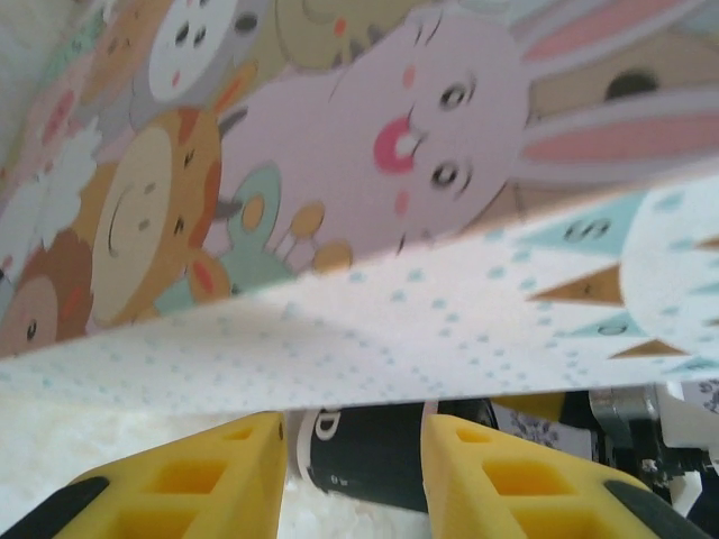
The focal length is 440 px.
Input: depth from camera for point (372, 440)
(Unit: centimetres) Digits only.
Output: 28.3
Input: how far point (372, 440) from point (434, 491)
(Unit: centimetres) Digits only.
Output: 20.9
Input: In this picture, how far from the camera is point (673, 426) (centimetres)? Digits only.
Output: 16.9
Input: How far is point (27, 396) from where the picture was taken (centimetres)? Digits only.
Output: 18.7
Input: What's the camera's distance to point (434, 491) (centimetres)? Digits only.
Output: 8.4
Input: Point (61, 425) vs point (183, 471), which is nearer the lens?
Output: point (183, 471)
